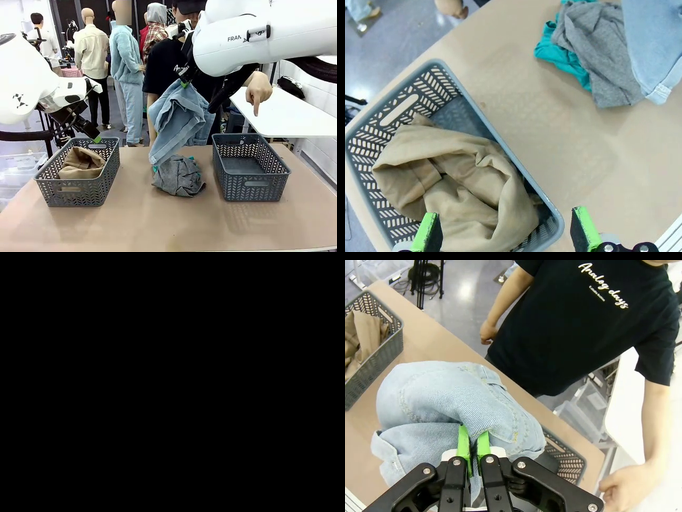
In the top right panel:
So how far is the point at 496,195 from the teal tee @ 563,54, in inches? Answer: ~10.2 inches
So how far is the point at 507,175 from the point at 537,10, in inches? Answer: ~13.9 inches
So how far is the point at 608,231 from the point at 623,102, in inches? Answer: ~8.5 inches
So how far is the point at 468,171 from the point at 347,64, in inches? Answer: ~73.2 inches
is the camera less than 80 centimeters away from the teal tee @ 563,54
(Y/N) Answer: Y
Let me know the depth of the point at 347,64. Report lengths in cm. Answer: ~160.7 centimeters
